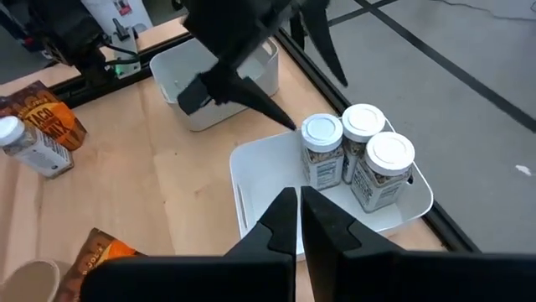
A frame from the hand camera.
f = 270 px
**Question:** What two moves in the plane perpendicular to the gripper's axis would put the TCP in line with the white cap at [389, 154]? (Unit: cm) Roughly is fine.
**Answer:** Go 10 centimetres right and 4 centimetres down.

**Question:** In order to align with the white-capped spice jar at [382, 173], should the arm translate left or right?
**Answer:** Right!

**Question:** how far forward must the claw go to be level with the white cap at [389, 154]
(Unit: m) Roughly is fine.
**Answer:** 0.15 metres along the approach axis.

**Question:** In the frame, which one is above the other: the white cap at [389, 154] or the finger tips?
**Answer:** The white cap at [389, 154] appears above the finger tips in the frame.

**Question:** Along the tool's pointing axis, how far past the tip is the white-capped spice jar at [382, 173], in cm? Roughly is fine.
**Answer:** Still 14 centimetres.

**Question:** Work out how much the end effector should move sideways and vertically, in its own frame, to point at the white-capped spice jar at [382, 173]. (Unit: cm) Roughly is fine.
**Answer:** It's 10 centimetres right and 5 centimetres down.

